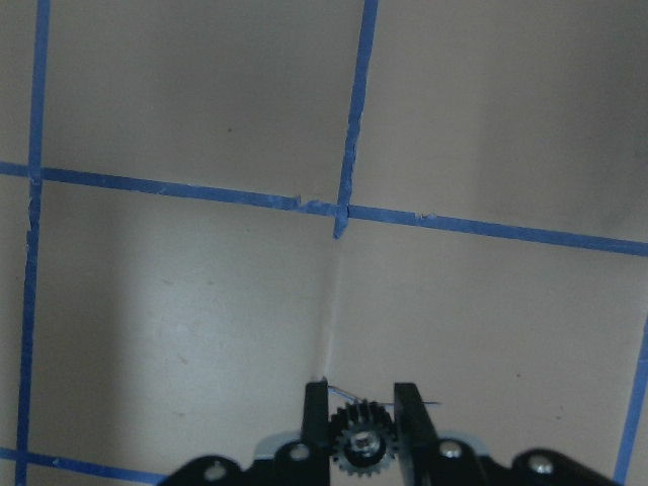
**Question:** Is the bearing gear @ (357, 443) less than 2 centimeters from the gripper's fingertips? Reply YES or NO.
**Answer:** YES

